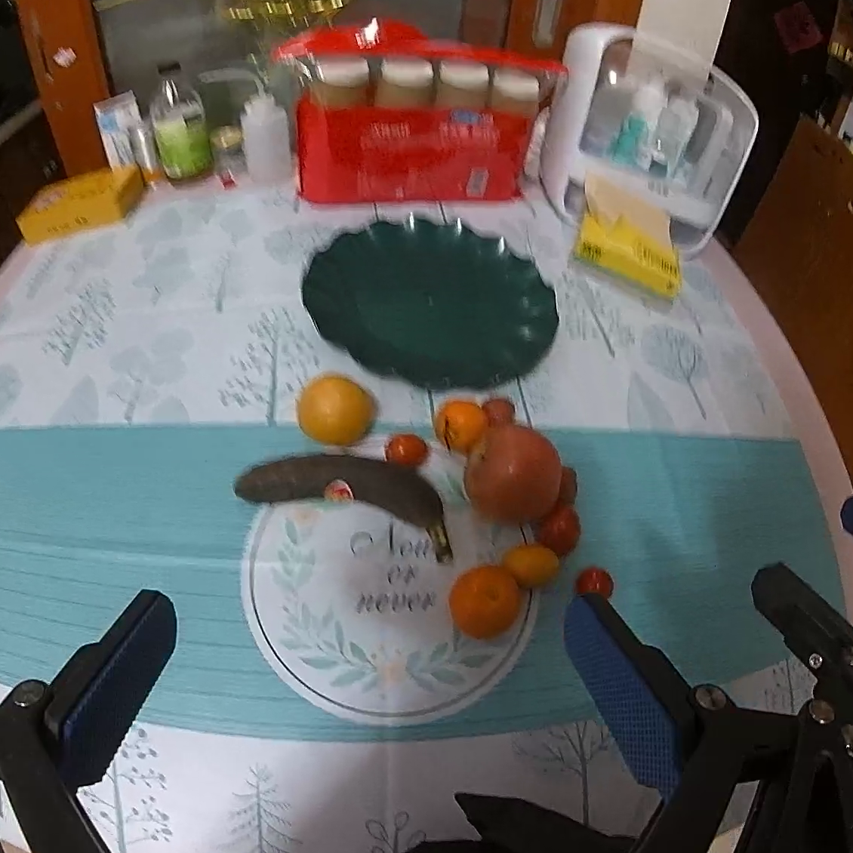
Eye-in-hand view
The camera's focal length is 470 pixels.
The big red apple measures 64 millimeters across.
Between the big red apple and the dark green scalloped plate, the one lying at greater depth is the dark green scalloped plate.
